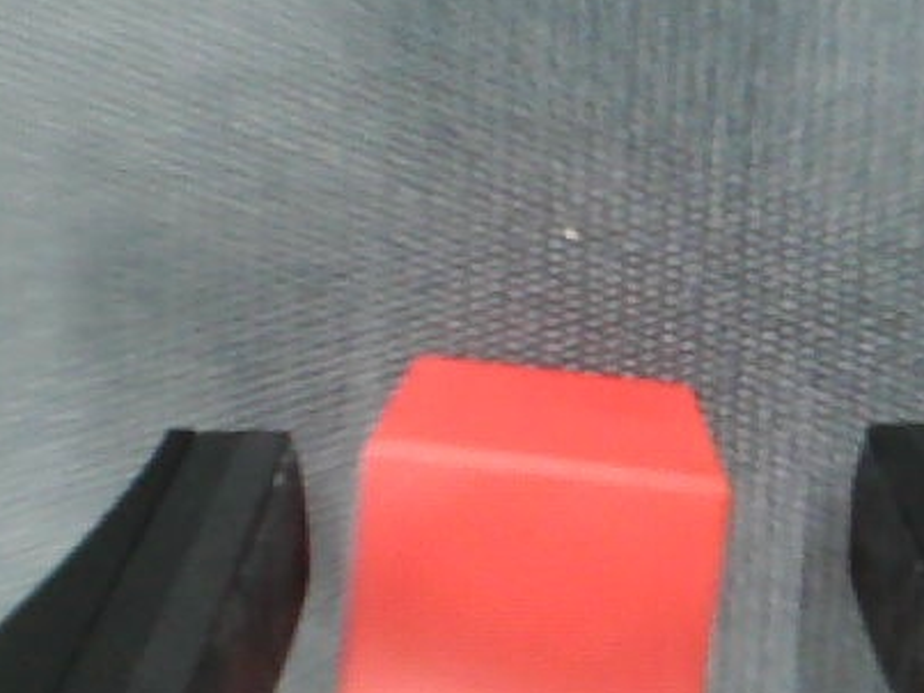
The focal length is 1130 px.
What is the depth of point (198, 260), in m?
0.120
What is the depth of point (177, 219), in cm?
12.0
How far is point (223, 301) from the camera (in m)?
0.121
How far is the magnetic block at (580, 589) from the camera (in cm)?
9.7
